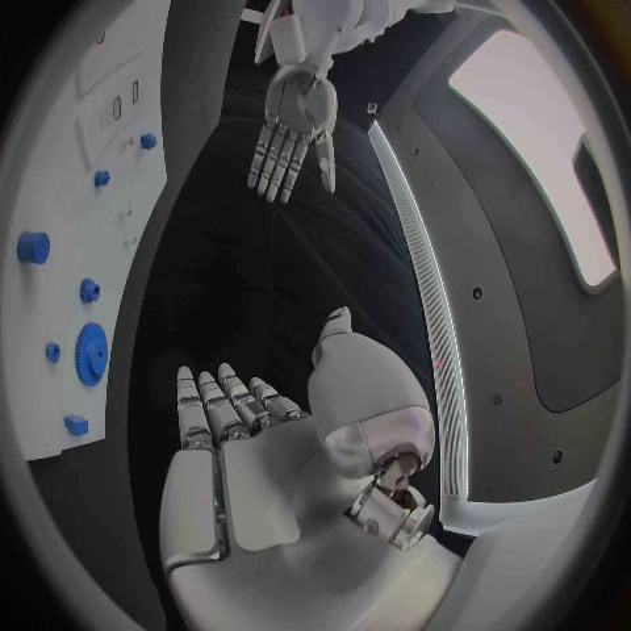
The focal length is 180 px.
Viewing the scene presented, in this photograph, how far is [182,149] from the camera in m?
0.279

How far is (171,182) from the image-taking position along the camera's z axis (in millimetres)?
283

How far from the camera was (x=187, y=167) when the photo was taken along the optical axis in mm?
342
